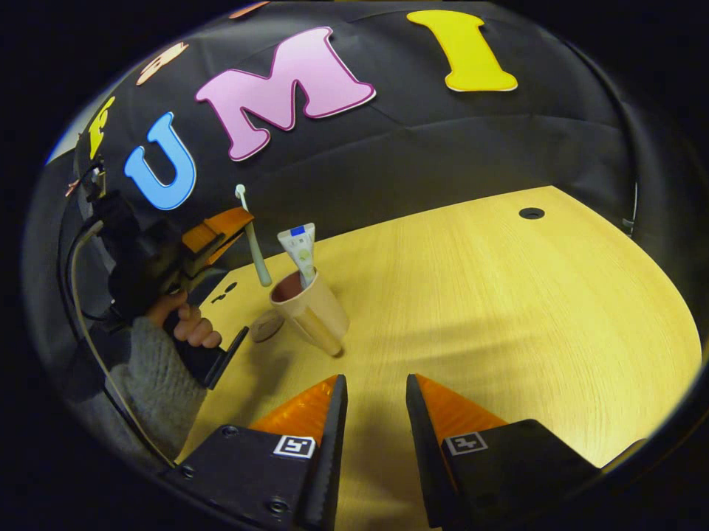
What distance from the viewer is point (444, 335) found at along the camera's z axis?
0.242 metres

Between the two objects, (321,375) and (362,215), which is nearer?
(321,375)

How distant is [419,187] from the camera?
0.500 meters

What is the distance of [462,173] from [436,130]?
12.6 cm

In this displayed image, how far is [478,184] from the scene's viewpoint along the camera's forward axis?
0.462 metres

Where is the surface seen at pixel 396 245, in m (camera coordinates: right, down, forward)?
(0.084, -0.044, 0.464)

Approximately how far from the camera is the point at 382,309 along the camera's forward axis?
0.327 metres

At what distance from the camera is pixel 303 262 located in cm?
28.7

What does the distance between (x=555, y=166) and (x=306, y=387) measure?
2.328 feet

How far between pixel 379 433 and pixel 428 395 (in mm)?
122

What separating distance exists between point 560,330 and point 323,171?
53.4cm

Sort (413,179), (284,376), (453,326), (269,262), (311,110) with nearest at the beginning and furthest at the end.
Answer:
1. (453,326)
2. (284,376)
3. (311,110)
4. (413,179)
5. (269,262)

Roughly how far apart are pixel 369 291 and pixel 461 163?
0.368m

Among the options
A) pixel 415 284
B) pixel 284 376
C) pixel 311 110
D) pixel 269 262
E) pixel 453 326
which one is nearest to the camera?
pixel 453 326

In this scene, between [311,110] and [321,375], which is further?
[311,110]

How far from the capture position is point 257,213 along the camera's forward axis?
1.965 ft

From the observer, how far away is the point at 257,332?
41.8cm

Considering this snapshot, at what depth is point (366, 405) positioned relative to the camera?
0.676 ft

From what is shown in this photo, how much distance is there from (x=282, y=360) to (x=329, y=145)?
0.470m

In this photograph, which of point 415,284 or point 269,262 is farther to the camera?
point 269,262

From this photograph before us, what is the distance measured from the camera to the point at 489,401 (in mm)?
151

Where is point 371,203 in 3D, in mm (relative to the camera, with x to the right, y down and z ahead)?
(38, -168, 553)

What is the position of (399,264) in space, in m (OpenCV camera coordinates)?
(0.078, -0.002, 0.405)
